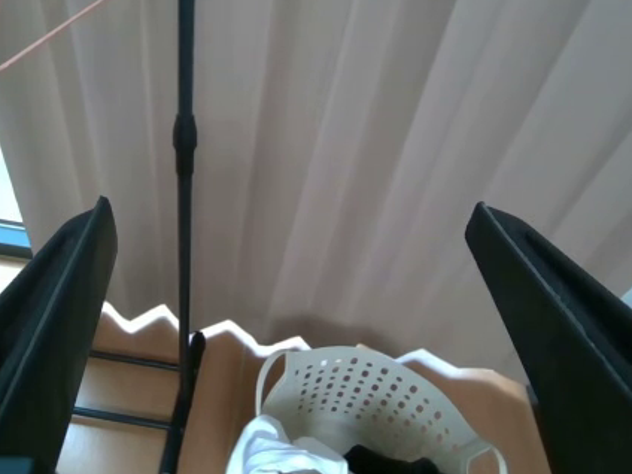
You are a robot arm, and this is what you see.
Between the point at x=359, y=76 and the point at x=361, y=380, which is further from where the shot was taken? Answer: The farther one is the point at x=361, y=380.
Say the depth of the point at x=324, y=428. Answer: Maybe 125.6 centimetres.
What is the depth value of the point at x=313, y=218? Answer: The point at x=313, y=218 sits about 105.2 centimetres away.
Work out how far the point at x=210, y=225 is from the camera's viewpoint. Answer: I'd estimate 108.4 centimetres.
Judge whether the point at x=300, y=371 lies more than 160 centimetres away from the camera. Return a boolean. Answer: false
